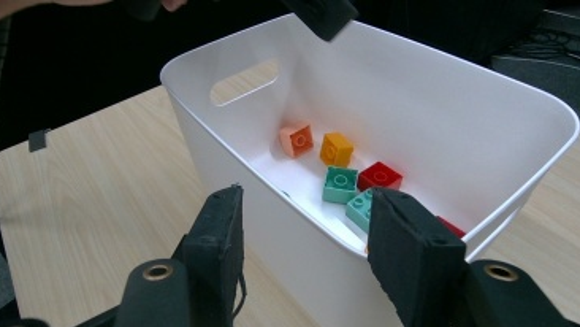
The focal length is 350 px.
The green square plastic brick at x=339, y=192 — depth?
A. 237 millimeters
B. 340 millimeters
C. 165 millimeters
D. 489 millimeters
B. 340 millimeters
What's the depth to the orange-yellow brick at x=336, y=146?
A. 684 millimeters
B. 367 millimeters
B. 367 millimeters
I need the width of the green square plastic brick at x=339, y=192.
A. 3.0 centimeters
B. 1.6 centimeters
A. 3.0 centimeters
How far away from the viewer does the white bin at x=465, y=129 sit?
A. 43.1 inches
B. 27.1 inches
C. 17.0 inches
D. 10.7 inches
D. 10.7 inches
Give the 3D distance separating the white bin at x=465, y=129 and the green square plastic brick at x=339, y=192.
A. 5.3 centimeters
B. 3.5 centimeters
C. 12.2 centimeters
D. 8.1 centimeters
C. 12.2 centimeters
